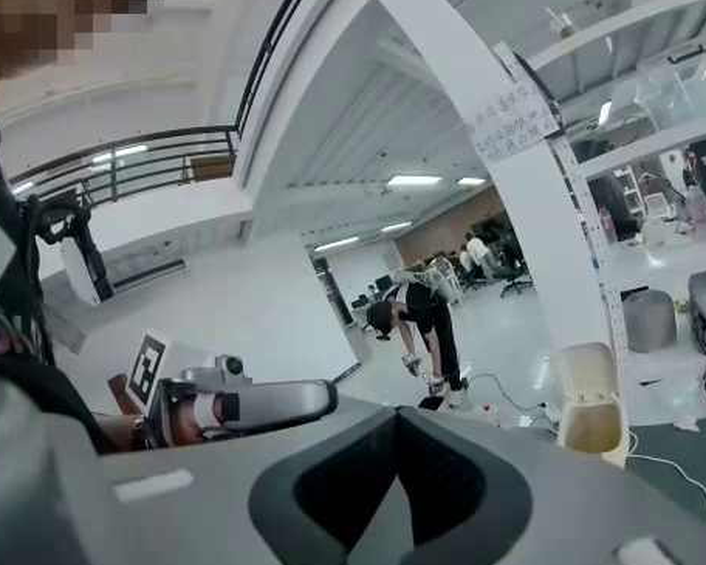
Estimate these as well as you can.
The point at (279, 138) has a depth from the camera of 1.69m.
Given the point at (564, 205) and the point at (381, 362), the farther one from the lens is the point at (381, 362).
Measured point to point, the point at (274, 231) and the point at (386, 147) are 2.30m apart.
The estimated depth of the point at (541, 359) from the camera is 1.73m.
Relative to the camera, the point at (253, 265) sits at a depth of 3.70m.
